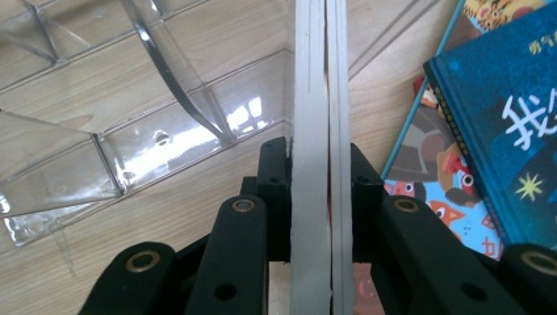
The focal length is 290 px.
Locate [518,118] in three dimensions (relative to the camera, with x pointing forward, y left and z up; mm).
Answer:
(180, -152, 25)

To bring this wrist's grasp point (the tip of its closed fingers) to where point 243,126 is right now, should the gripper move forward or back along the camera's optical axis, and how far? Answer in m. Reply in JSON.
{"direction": "forward", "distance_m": 0.089}

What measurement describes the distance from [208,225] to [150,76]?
4.37 inches

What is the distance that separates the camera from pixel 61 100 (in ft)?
0.64

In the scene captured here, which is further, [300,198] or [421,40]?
[421,40]

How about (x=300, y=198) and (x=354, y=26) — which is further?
(x=354, y=26)

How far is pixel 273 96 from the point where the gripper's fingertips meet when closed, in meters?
0.10

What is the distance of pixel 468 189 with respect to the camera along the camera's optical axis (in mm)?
186

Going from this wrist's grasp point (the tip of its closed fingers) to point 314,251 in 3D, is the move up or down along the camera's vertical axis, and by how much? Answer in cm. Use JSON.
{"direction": "down", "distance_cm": 2.2}

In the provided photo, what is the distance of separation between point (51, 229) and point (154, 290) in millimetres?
195

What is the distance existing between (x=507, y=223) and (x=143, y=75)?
10.20 inches

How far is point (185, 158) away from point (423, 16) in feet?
0.66

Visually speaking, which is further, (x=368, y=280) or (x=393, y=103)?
(x=393, y=103)

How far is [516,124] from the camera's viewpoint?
18.0 centimetres

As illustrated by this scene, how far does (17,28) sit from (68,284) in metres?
0.18

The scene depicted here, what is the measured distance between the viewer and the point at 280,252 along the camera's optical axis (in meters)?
0.08

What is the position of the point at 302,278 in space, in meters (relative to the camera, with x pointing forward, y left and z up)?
(0.071, -0.006, -0.030)

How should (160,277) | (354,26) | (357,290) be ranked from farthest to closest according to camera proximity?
(354,26) → (357,290) → (160,277)

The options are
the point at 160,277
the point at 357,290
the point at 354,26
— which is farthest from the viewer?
the point at 354,26

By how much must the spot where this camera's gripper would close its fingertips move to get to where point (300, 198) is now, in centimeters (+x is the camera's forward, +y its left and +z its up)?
(-3.7, 0.4, -0.9)

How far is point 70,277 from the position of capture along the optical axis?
19.4 cm

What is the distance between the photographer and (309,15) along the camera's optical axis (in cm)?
8.3

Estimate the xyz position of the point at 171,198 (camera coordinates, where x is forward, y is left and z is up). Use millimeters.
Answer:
(197, 74, -29)

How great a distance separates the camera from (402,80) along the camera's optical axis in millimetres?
207

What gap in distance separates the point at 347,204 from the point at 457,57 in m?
0.16

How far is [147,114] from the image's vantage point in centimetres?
19.7

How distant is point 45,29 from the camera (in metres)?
0.20
